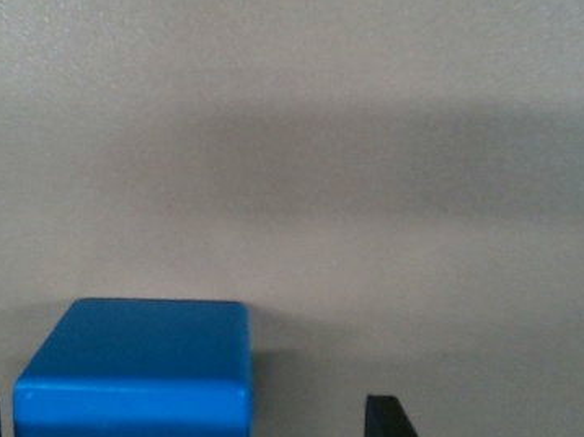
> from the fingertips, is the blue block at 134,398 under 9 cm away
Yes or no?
Yes
